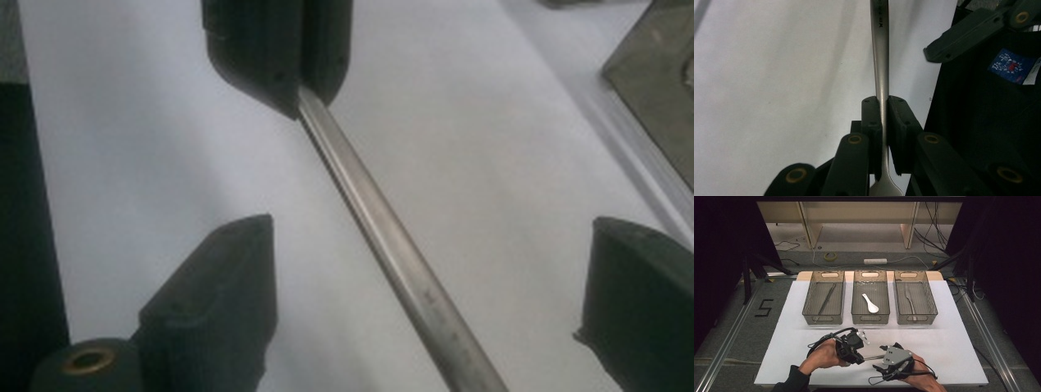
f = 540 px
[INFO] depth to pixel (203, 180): 7 inches
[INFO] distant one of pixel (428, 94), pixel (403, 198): pixel (428, 94)
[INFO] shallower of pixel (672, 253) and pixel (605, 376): pixel (672, 253)
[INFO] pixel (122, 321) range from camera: 6 inches
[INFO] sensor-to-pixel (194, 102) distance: 8 inches
